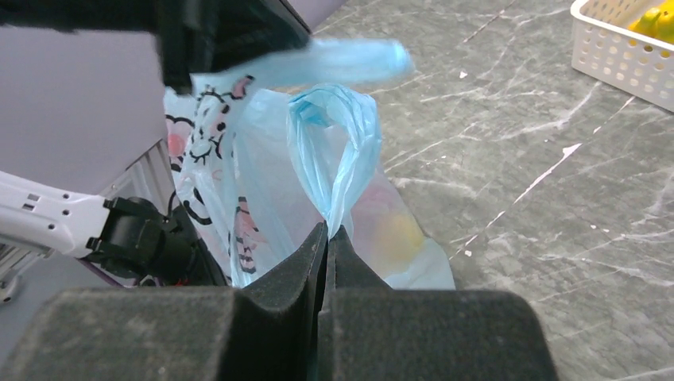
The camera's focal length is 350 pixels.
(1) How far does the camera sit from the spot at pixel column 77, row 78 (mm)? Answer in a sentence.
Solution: In camera coordinates, the spot at pixel column 77, row 78 has a depth of 542 mm.
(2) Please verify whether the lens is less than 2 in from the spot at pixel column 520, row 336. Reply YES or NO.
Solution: YES
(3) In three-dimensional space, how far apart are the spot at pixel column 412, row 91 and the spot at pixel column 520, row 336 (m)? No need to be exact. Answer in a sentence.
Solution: A straight line from the spot at pixel column 412, row 91 to the spot at pixel column 520, row 336 would be 0.51 m long.
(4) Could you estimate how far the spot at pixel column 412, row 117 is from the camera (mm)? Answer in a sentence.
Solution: In this image, the depth of the spot at pixel column 412, row 117 is roughly 483 mm.
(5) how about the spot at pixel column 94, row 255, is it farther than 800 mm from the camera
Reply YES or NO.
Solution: NO
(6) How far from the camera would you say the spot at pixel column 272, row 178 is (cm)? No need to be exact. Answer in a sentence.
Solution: In camera coordinates, the spot at pixel column 272, row 178 has a depth of 25 cm.
